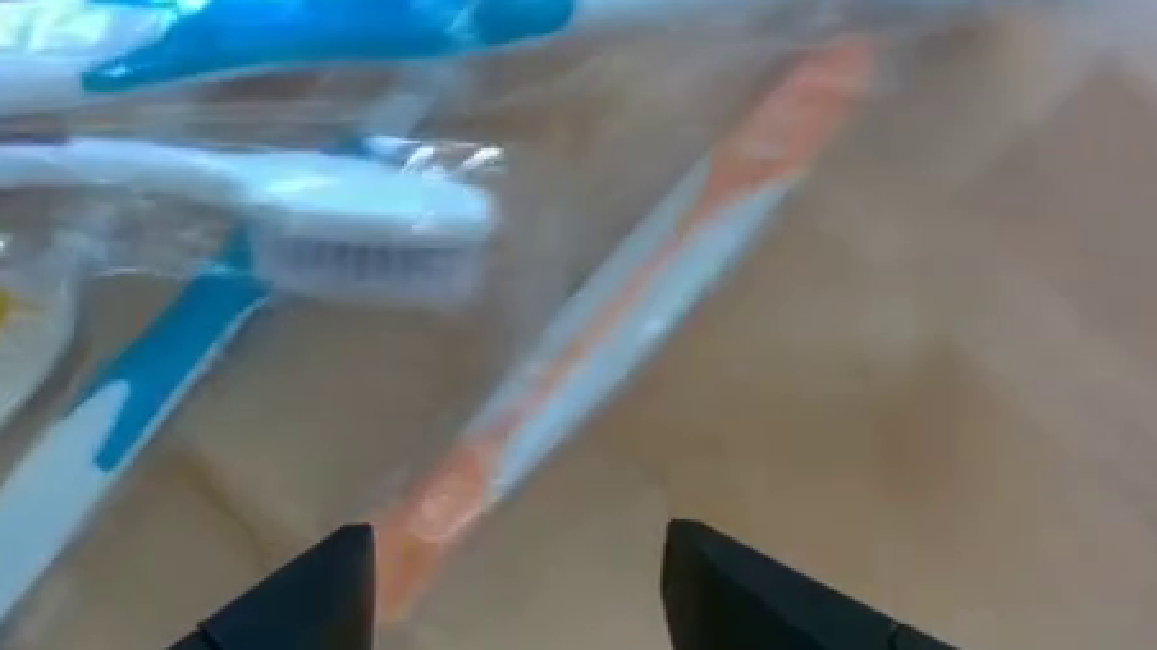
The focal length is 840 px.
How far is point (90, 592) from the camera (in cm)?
13.3
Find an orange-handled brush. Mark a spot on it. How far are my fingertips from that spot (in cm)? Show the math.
Where the fingertips would meet: pixel (540, 566), depth: about 10.9 cm
Orange-handled brush: pixel (630, 293), depth: about 11.8 cm
Forward = object depth - fingertip depth = 11.8 - 10.9 = 0.9 cm
Right of the fingertips: about 1.4 cm
Down from the fingertips: about -3.7 cm
Distance = sqrt(forward^2 + right^2 + down^2) = sqrt(0.9^2 + 1.4^2 + (-3.7)^2) = 4.1 cm
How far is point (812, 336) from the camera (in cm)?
12.2
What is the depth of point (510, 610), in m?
0.130
